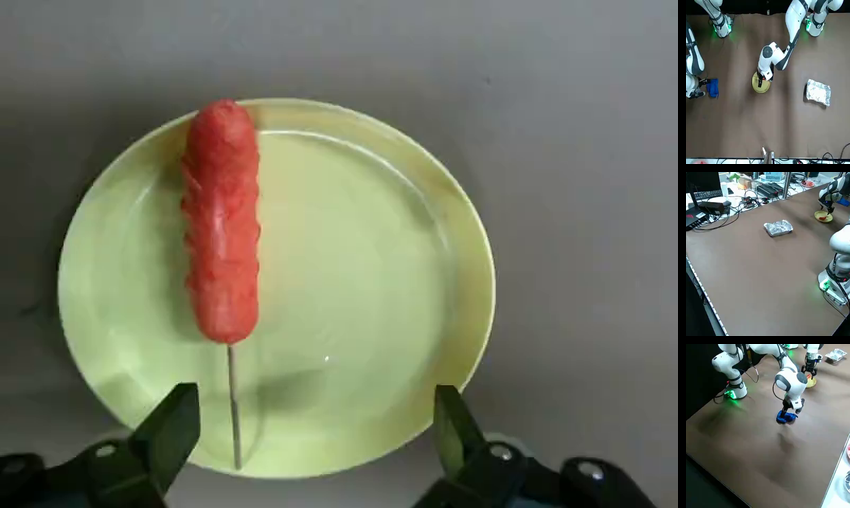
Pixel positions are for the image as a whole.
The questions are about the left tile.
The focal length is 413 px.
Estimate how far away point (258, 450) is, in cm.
21.1
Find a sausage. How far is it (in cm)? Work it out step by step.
Location: (222, 221)
Edges: (219, 102), (222, 343)
Apparent span = sqrt((222 - 219)^2 + (343 - 102)^2) = 241 px
Physical span ≈ 8.5 cm
Depth = focal length * physical span / apparent span = 413 * 8.5 / 241 = 14.6 cm
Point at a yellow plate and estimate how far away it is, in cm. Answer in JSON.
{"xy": [349, 318], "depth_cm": 19.6}
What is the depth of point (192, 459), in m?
0.198
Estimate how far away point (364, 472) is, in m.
0.232
